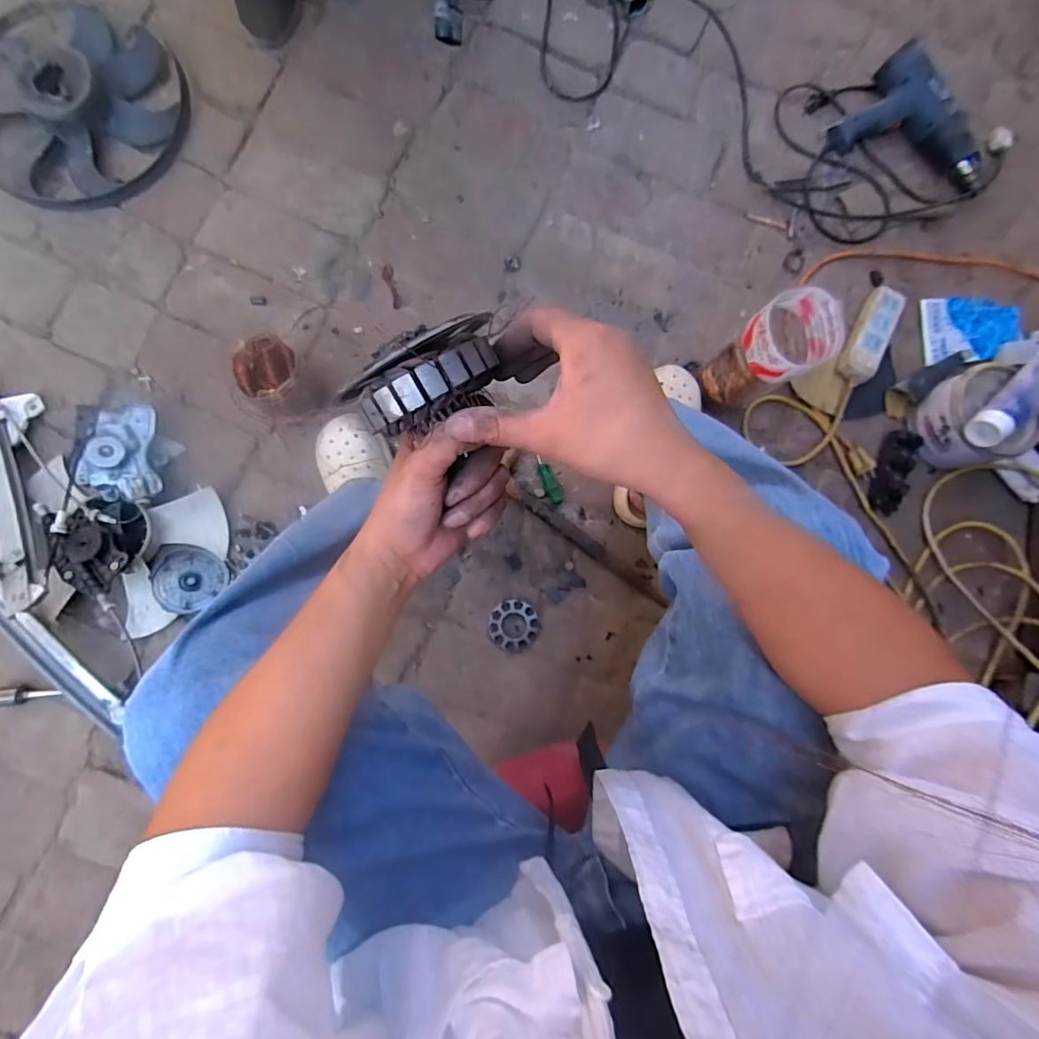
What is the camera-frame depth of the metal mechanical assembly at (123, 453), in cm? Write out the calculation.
Edges: (131, 404), (131, 502)
Actual size across the line of sight ≈ 14.3 cm
Size in the image = 502 - 404 = 98 px
Focal length ≈ 510 px
Depth = focal length × actual size / size in the image = 510 × 14.3 / 98 = 74.4 cm
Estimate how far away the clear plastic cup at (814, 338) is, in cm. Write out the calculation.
Edges: (744, 358), (842, 307)
Actual size across the line of sight ≈ 14.2 cm
Size in the image = √((842 - 744)² + (358 - 307)²) = 110 px
Depth = focal length × actual size / size in the image = 510 × 14.2 / 110 = 65.8 cm
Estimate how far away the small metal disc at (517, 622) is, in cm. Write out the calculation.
Edges: (514, 598), (514, 653)
Actual size across the line of sight ≈ 8.6 cm
Size in the image = 653 - 598 = 55 px
Depth = focal length × actual size / size in the image = 510 × 8.6 / 55 = 79.7 cm
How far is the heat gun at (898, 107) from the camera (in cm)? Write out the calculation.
Edges: (826, 144), (977, 144)
Actual size across the line of sight ≈ 26.1 cm
Size in the image = 977 - 826 = 151 px
Depth = focal length × actual size / size in the image = 510 × 26.1 / 151 = 88.2 cm
